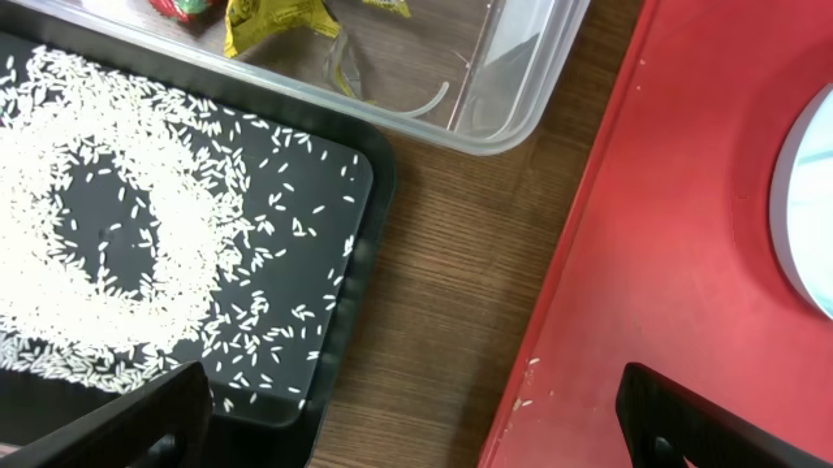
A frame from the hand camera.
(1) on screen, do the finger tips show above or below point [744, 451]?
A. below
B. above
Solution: B. above
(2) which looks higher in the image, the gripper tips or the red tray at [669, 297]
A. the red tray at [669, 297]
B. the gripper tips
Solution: A. the red tray at [669, 297]
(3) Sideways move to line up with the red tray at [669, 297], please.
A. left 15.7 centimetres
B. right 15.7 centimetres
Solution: B. right 15.7 centimetres
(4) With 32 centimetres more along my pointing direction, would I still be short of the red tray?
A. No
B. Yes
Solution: A. No
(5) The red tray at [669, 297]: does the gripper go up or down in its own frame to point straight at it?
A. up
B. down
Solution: B. down
